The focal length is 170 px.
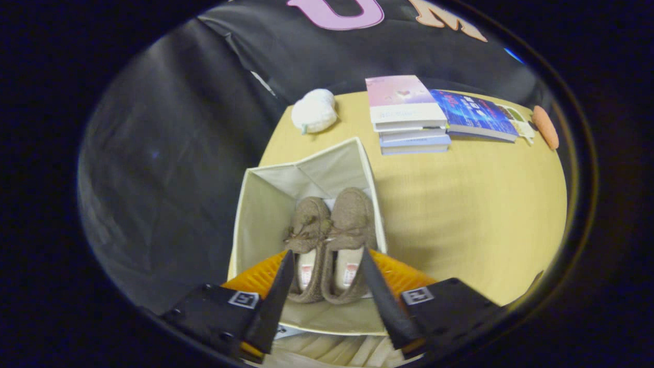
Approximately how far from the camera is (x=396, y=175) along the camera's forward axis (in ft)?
1.150

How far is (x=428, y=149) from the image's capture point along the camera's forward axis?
1.095 feet

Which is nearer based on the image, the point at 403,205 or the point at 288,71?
the point at 403,205

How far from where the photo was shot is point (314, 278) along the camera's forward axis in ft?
0.756

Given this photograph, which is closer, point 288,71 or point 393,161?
point 393,161

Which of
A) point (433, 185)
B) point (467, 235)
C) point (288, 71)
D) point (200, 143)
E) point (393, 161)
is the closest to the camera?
point (467, 235)

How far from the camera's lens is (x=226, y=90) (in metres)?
0.474

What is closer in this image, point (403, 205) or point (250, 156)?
point (403, 205)

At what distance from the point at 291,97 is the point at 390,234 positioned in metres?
0.816

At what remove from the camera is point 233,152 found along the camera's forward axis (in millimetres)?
544

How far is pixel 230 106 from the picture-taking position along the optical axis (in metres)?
0.515

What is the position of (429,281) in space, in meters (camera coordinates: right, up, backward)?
(0.061, -0.066, -0.071)

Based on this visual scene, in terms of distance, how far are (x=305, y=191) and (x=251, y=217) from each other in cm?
12.2

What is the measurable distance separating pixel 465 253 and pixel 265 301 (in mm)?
333

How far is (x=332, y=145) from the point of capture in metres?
0.472

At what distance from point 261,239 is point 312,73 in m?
0.741

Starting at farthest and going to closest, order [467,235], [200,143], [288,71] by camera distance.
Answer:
[288,71] → [200,143] → [467,235]

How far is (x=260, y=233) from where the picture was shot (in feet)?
0.827

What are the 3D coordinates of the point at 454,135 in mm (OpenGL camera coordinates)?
(322, 145, -328)

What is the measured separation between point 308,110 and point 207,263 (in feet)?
2.099

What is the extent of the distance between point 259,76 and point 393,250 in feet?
2.970

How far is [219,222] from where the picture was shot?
473mm

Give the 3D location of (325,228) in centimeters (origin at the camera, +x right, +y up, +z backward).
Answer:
(-0.3, -8.4, -27.0)
